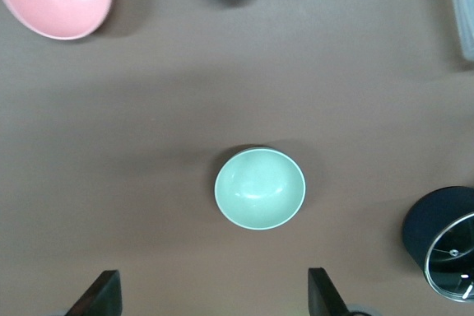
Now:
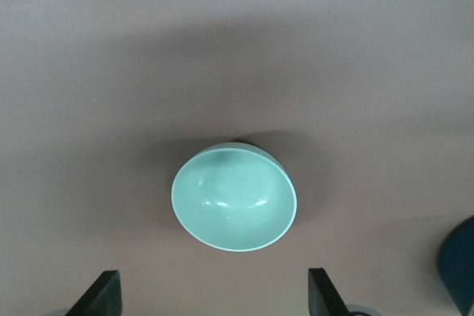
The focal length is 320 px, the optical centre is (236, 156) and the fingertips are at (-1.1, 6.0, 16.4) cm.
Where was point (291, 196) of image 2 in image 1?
[301, 183]
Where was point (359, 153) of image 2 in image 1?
[344, 153]
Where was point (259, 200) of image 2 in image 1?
[277, 188]
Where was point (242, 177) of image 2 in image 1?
[264, 171]
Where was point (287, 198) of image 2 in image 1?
[298, 186]
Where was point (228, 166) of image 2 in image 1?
[254, 164]
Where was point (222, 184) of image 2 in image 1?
[249, 177]
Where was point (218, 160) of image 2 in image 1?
[247, 159]
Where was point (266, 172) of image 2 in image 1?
[283, 167]
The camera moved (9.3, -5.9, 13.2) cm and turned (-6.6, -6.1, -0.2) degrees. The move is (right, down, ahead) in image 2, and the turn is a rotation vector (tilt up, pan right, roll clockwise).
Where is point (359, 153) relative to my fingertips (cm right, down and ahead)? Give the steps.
In image 1: (344, 153)
Lens distortion: small
Corrected for the turn = (344, 153) rotated by (6.6, 6.1, 0.2) degrees = (385, 115)
Shift in y = 115 − 153 = -38 px
Pixels from centre = 115 − 156 = -41 px
Depth = (focal length × move down − pixels from centre × move ahead) ÷ shift = (320 × (-5.9) − (-41) × 13.2) ÷ (-38) = (-1888 − (-541.2)) ÷ (-38) = -1346.8 ÷ (-38) = 35.4 cm
Right of the camera = (x − centre x) × depth ÷ focal length = (359 − 236) × 35.4 ÷ 320 = 13.6 cm
Down from the camera = (y − centre y) × depth ÷ focal length = (153 − 156) × 35.4 ÷ 320 = -0.3 cm
From the fingertips = (right, down, depth) − fingertips = (13.6, -0.3, 35.4) − (-1.1, 6.0, 16.4) = (14.7, -6.3, 19.0) cm
Would closing now pinch that exact spot? no
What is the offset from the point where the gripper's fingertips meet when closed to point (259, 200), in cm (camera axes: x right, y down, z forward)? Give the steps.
In image 1: (277, 188)
Lens distortion: small
Corrected for the turn = (277, 188) rotated by (6.6, 6.1, 0.2) degrees = (312, 151)
Shift in x = 312 − 259 = 53 px
Pixels from centre = 312 − 236 = 76 px
Depth = (focal length × move right − pixels from centre × move ahead) ÷ shift = (320 × 9.3 − 76 × 13.2) ÷ 53 = (2976 − 1003.2) ÷ 53 = 1972.8 ÷ 53 = 37.2 cm
Right of the camera = (x − centre x) × depth ÷ focal length = (259 − 236) × 37.2 ÷ 320 = 2.7 cm
Down from the camera = (y − centre y) × depth ÷ focal length = (200 − 156) × 37.2 ÷ 320 = 5.1 cm
From the fingertips = (right, down, depth) − fingertips = (2.7, 5.1, 37.2) − (-1.1, 6.0, 16.4) = (3.8, -0.9, 20.8) cm
Would closing now pinch that exact spot? no
